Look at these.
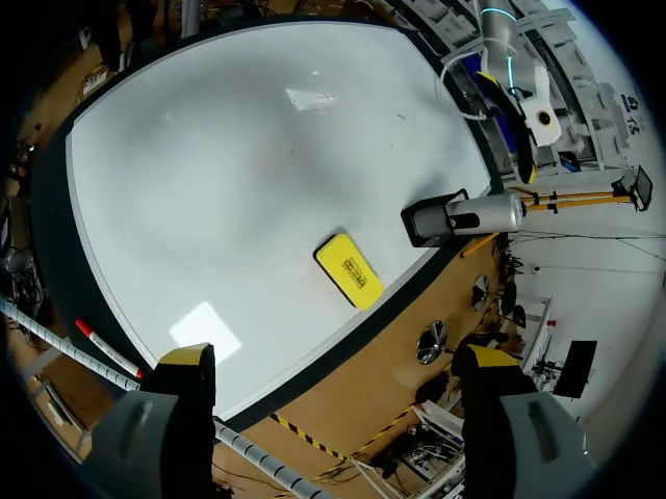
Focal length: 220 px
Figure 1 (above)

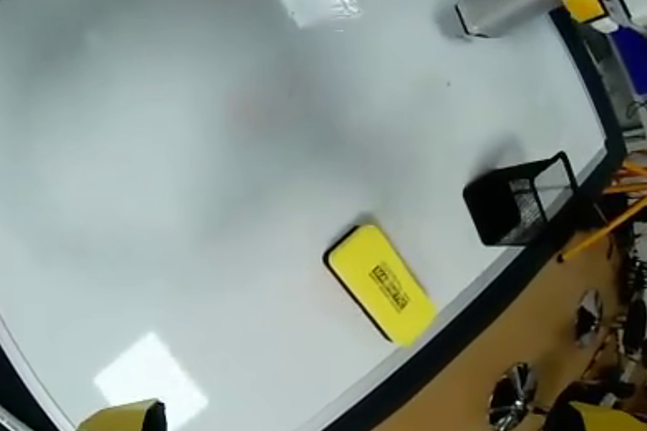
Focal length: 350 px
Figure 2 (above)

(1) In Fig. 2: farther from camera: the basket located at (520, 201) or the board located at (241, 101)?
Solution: The basket
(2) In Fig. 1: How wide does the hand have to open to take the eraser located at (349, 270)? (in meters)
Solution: ~0.053 meters
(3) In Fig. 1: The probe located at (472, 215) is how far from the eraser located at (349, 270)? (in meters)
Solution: ~0.182 meters
